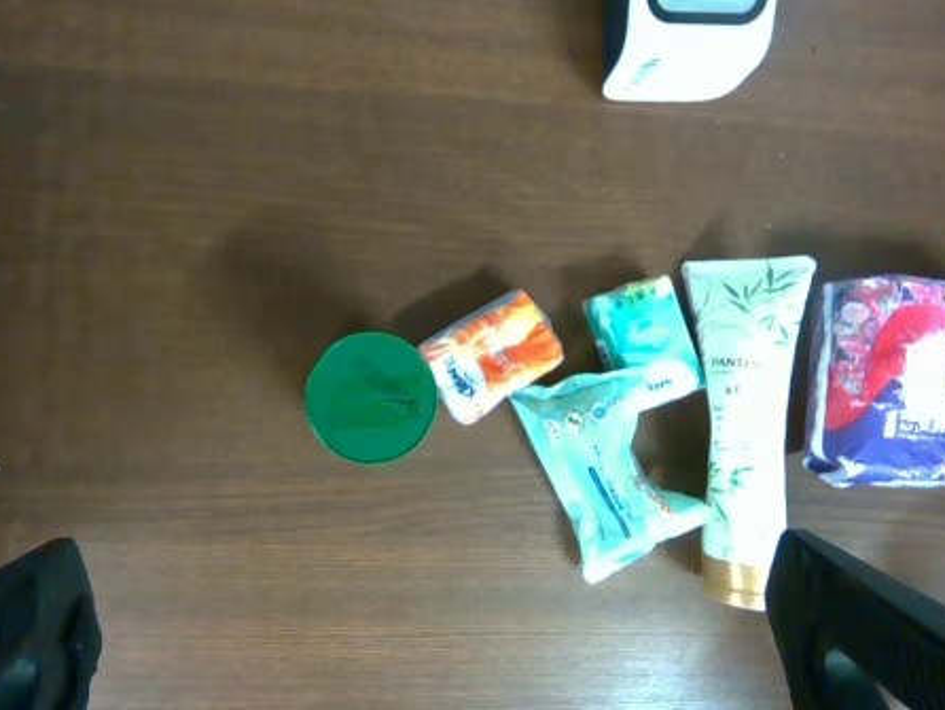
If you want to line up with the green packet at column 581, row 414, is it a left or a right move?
Pretty sure it's right.

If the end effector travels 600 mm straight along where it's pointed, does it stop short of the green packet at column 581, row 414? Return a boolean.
False

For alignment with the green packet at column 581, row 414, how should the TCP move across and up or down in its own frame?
Move 84 mm to the right and 147 mm down.

